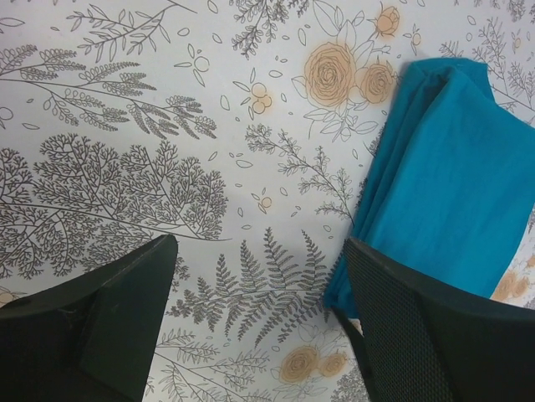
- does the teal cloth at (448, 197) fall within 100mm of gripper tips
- no
